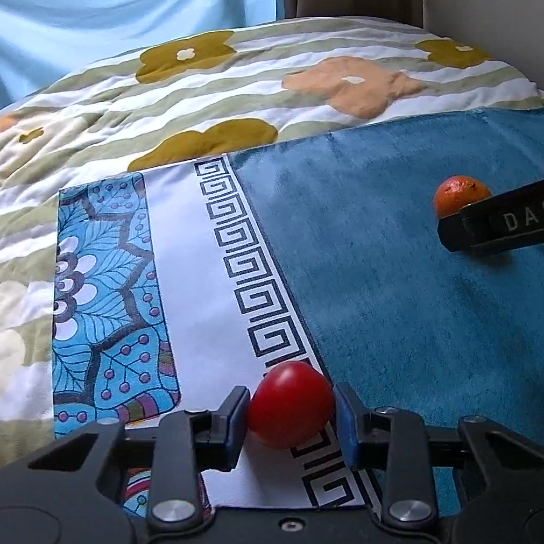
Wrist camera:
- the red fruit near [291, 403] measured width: 3.2cm
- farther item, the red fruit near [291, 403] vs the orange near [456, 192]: The orange
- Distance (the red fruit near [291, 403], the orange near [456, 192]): 15.1cm
